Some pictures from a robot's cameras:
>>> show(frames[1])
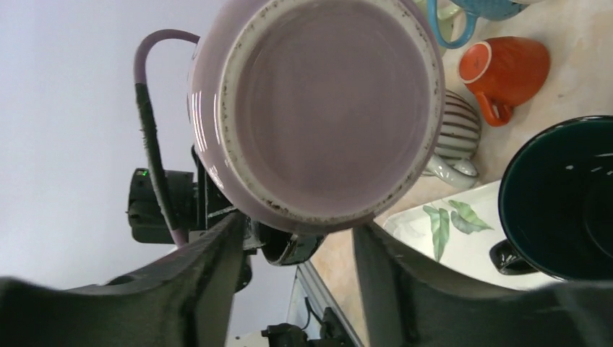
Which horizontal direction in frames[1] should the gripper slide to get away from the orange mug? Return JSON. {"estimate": "left"}
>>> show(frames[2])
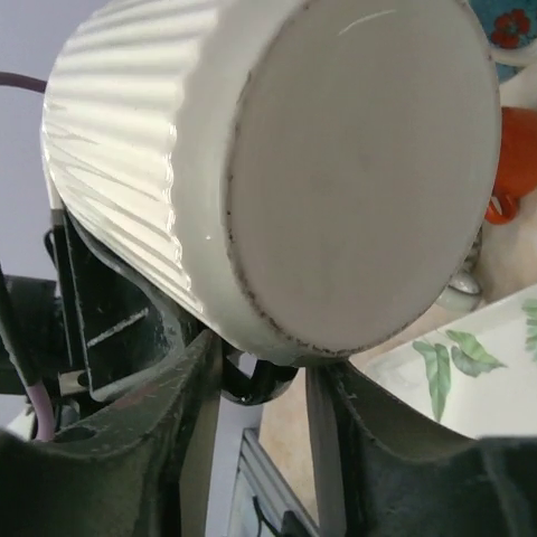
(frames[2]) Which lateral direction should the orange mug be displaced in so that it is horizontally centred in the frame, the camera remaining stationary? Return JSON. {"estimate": "left"}
